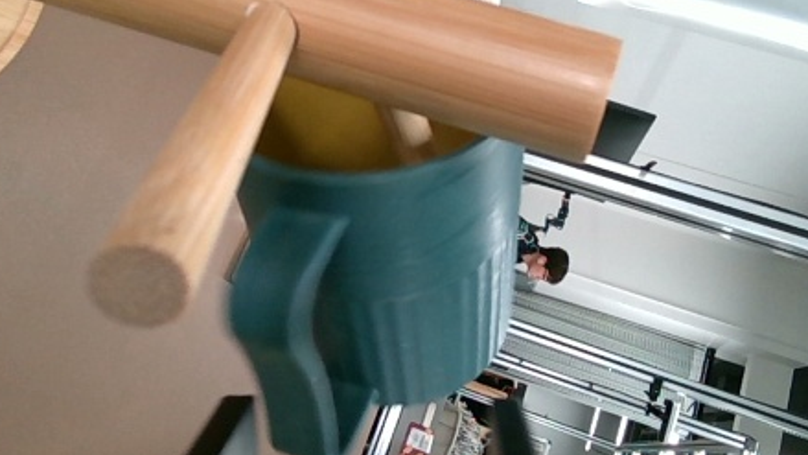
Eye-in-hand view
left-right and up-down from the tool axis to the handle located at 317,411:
left: 0.013 m / up: 0.007 m
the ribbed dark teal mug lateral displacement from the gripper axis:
left: 0.001 m
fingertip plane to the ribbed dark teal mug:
0.006 m
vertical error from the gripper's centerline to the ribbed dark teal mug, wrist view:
up: 0.030 m
